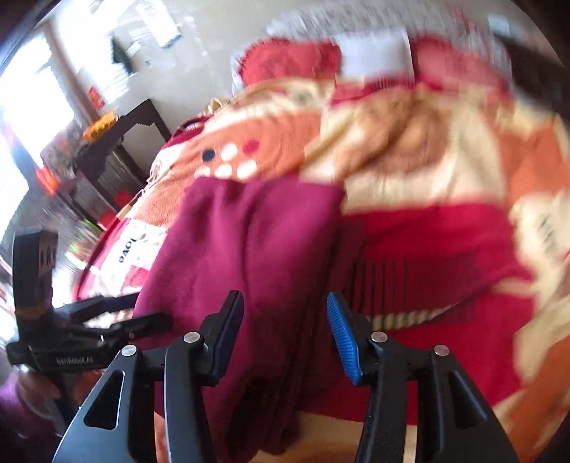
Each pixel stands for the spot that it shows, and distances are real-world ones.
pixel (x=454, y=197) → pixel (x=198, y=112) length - 169.9 centimetres.
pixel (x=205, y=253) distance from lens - 18.2 centimetres.
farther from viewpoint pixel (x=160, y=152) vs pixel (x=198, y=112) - Pixel (x=198, y=112).
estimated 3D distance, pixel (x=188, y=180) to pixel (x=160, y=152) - 23.3 centimetres.
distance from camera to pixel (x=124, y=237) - 33.6 centimetres.
